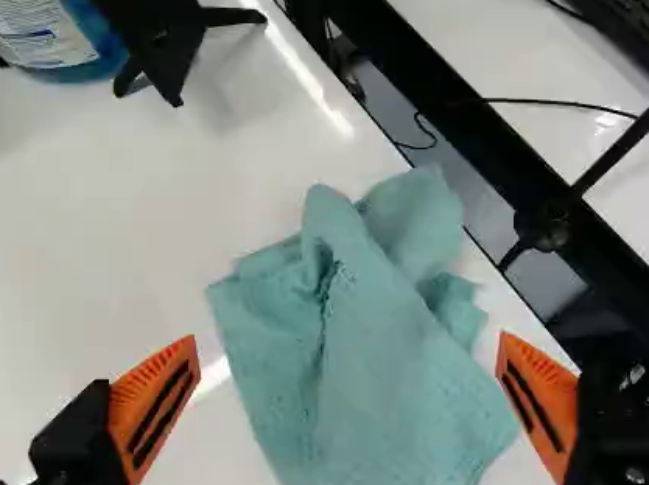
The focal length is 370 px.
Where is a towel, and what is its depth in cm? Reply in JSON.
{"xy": [349, 328], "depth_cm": 21.9}
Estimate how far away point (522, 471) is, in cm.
24.6
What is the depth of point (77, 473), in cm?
10.2
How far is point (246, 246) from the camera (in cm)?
29.7
